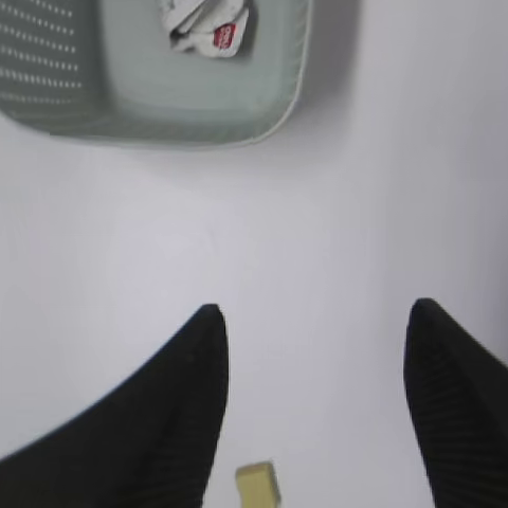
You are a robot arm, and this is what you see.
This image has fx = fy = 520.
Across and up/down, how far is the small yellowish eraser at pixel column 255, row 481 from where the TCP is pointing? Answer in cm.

left: 3.8cm and down: 20.9cm

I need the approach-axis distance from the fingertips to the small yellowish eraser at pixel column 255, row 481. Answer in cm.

14.1cm

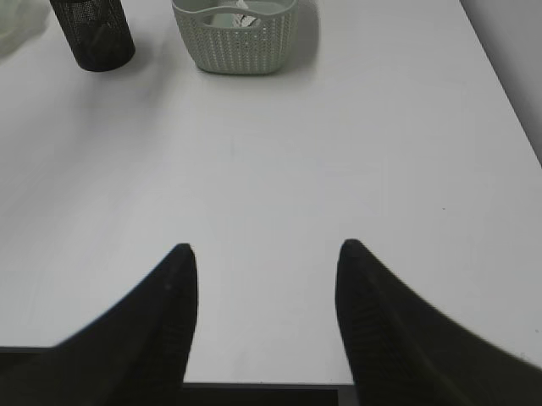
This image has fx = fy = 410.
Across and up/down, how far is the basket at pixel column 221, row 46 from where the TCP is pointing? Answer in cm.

left: 4.7cm and up: 2.1cm

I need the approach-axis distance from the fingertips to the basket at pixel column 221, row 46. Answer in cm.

41.3cm

